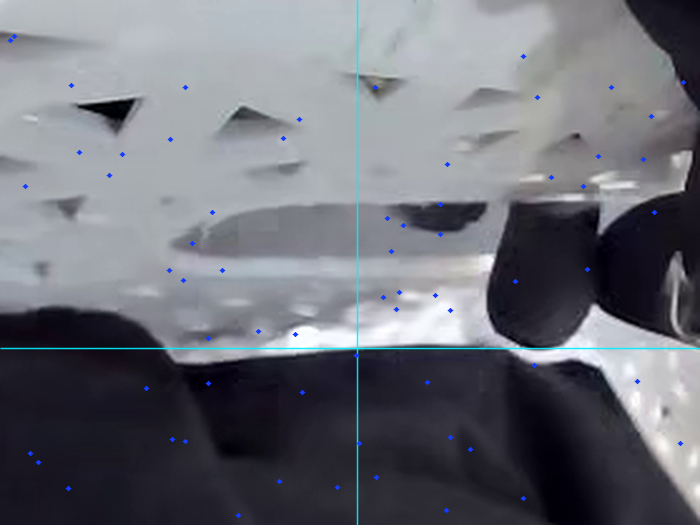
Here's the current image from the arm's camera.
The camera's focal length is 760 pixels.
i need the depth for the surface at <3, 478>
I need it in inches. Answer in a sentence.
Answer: The photo places the surface at <3, 478> at a depth of 4.1 in.
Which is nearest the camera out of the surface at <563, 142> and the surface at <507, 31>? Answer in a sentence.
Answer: Of the surface at <563, 142> and the surface at <507, 31>, nearest the camera position is the surface at <507, 31>.
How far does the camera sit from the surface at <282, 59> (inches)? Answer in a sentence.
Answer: The surface at <282, 59> lies at roughly 2.9 in from the camera.
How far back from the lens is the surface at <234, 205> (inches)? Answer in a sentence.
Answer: The camera depth at the surface at <234, 205> is 4.0 in.
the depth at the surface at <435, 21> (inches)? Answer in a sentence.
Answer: Looking through the camera, the surface at <435, 21> is about 2.7 in away.
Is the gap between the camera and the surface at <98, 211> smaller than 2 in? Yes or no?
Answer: no
